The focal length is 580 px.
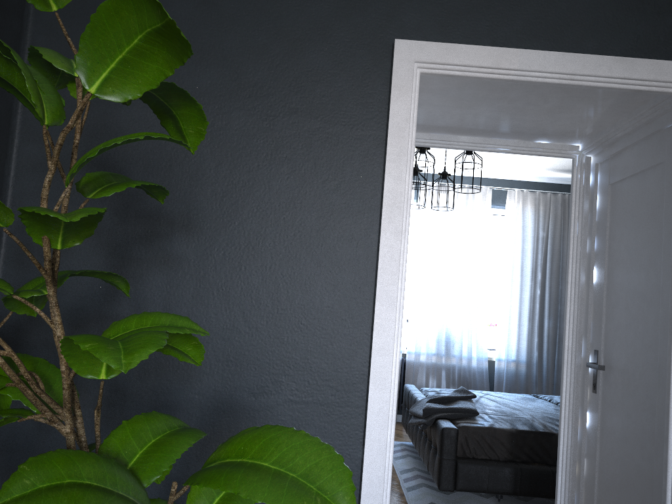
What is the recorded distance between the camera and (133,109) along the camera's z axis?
2.14 meters

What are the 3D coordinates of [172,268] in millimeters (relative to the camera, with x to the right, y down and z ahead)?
(-588, 27, 2097)

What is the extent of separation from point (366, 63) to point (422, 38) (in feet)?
0.75

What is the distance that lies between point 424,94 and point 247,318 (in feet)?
4.07

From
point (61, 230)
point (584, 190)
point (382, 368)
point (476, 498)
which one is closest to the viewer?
point (61, 230)

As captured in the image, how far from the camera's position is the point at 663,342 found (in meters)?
2.29

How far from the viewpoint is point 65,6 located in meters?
2.17

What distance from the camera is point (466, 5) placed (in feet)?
7.14

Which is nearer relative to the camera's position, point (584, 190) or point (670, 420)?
point (670, 420)

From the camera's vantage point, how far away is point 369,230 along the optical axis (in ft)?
6.92

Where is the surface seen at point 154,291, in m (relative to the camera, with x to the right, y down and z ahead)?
(-0.65, 0.11, 2.09)

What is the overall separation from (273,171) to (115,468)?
1.38 m

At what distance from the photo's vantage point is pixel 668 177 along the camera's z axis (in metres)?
2.34

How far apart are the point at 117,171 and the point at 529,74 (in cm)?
155

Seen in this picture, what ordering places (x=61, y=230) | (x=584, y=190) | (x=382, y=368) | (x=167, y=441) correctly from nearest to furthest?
(x=61, y=230) < (x=167, y=441) < (x=382, y=368) < (x=584, y=190)

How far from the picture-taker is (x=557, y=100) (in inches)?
97.3

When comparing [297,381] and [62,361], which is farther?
[297,381]

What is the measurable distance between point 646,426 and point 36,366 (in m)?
2.28

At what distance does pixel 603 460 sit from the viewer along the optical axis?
2.71 m

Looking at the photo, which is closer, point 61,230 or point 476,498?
point 61,230

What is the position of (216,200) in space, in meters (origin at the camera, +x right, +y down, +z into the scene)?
(-0.44, -0.22, 2.12)

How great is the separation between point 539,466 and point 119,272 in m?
3.00

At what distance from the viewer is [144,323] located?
1.07 m
